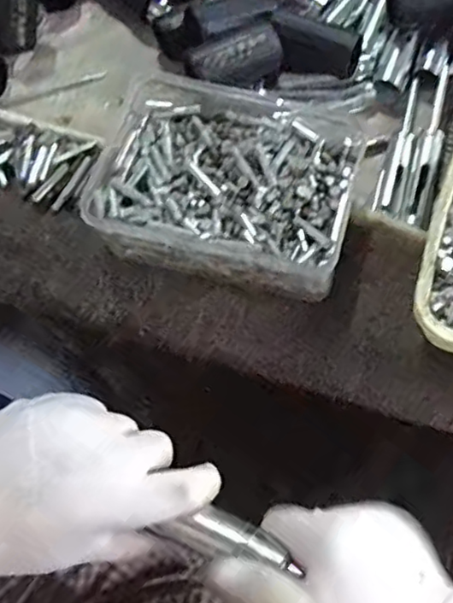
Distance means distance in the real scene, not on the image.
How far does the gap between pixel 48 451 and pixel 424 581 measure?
0.649 ft

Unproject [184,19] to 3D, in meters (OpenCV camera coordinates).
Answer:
(-0.028, -0.197, 0.441)

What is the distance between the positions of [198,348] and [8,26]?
0.837 ft

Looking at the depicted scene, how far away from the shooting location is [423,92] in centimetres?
43.0

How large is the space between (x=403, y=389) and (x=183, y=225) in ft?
0.52

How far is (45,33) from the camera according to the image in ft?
1.61

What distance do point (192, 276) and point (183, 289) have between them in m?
0.01

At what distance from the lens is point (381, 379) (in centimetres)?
37.5

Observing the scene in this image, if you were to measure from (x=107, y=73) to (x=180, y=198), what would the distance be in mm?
169

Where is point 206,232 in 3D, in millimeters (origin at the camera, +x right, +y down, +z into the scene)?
(-10, -39, 358)

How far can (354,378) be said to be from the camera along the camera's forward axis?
0.38m

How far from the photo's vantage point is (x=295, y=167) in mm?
363

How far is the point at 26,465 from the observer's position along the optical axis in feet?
1.12

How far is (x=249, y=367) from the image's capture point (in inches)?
15.83

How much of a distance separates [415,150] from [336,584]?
0.26 m

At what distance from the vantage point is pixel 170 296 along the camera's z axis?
0.40m

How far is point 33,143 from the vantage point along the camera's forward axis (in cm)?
42.0

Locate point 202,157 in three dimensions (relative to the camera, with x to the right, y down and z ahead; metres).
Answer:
(-0.012, -0.086, 0.380)
